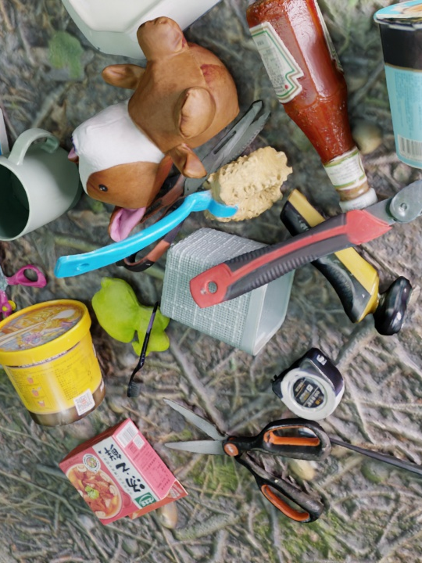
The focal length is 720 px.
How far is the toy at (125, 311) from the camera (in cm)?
82.2
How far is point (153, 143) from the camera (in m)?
0.616
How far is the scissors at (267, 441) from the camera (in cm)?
83.0
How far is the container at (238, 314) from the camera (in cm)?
72.4
